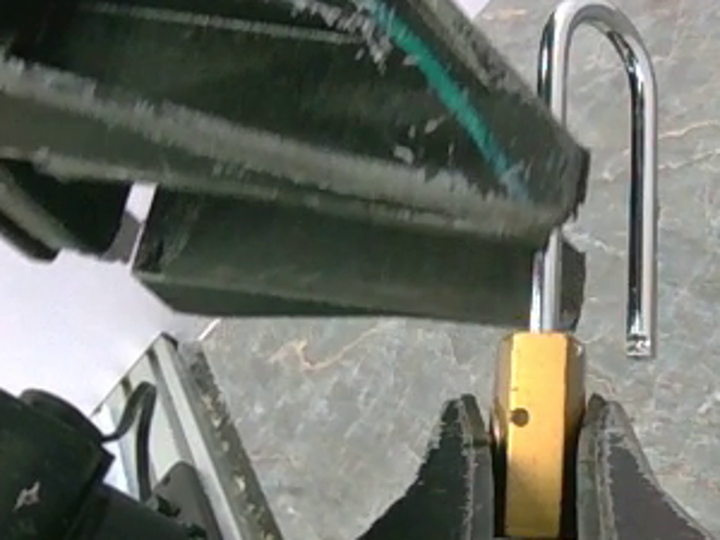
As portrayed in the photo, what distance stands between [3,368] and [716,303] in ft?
1.954

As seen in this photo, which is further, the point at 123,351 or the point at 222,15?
the point at 123,351

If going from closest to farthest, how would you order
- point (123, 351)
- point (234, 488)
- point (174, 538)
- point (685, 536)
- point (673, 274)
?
point (685, 536) → point (673, 274) → point (174, 538) → point (234, 488) → point (123, 351)

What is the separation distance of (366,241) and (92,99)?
0.055 m

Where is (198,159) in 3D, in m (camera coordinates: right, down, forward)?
(-0.020, -0.014, 0.139)

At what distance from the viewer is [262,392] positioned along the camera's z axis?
64.9 centimetres

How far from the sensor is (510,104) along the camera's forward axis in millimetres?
137

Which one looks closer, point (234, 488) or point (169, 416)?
point (234, 488)

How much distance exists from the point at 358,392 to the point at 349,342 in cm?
4.8

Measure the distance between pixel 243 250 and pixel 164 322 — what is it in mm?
686

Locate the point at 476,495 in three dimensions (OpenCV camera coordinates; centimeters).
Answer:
(1.2, 2.3, 10.4)

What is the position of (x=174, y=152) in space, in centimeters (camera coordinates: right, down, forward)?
(-2.3, -1.5, 13.8)

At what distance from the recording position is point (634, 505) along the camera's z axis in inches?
3.87

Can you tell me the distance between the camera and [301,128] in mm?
140

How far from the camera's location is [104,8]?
0.150 meters

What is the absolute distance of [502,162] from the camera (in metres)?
0.134

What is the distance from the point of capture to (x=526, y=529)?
0.094 metres

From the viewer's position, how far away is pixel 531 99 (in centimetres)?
13.8

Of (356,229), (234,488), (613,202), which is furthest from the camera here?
(234,488)

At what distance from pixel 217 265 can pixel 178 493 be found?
0.469 metres

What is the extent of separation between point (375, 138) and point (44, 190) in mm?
57

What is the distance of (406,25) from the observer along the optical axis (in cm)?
14.4

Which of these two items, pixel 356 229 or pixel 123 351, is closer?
pixel 356 229
